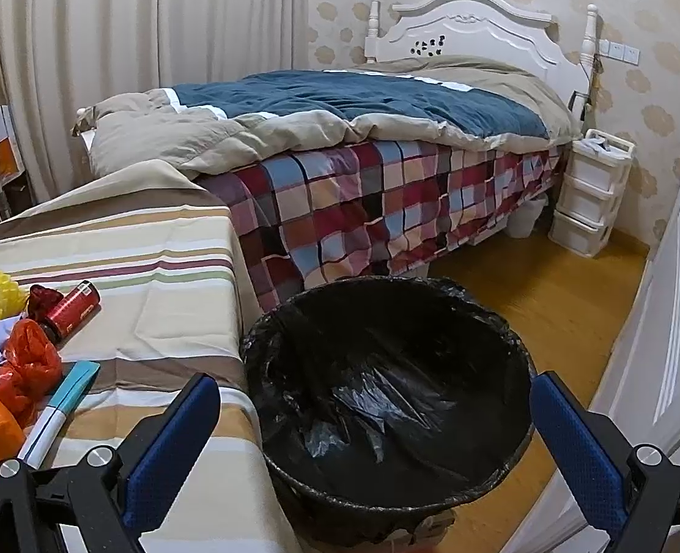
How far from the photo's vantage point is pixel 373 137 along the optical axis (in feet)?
2.41

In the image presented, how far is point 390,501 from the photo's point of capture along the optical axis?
246mm

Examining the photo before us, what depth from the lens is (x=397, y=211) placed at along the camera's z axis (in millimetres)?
856

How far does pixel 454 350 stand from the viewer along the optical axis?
404 mm

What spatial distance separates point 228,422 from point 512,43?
2.20 metres

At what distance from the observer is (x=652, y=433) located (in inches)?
8.28

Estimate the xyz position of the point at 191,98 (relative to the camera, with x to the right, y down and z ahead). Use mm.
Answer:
(-482, -555, 1032)

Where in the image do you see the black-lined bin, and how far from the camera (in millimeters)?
(392, 397), 410 millimeters

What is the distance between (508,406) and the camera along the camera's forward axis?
0.31 metres

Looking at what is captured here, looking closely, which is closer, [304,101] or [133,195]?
[133,195]

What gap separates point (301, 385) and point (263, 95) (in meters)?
0.94

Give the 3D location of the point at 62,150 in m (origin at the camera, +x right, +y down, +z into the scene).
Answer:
(-1.487, -0.646, 1.509)

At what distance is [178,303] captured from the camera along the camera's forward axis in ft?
0.90

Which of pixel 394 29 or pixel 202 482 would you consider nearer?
pixel 202 482

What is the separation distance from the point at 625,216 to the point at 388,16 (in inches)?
79.55

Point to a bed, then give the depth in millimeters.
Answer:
(375,145), 752 millimeters

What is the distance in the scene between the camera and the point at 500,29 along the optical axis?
162.9cm

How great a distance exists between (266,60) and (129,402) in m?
2.47

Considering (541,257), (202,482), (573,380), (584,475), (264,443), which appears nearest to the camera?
(584,475)
